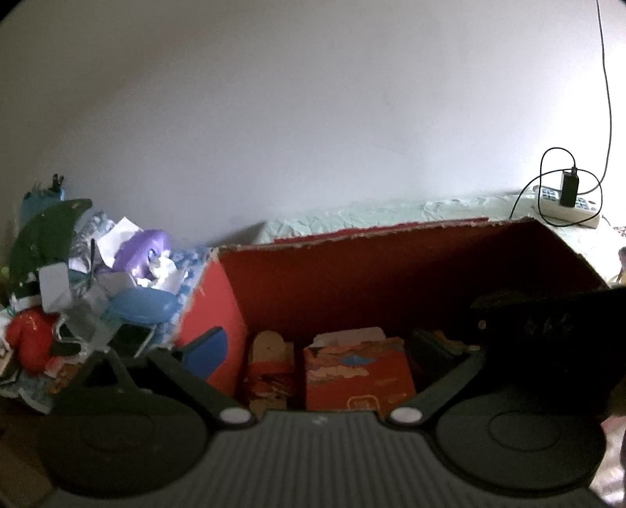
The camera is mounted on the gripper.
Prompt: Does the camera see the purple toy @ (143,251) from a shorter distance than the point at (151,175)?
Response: yes

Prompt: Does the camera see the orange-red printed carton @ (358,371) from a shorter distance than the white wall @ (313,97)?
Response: yes

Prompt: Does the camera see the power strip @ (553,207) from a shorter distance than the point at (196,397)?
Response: no

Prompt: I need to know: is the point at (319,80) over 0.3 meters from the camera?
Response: yes

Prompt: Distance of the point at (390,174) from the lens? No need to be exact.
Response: about 56 centimeters

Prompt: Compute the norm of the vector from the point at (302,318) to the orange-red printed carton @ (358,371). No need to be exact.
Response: about 8 centimeters

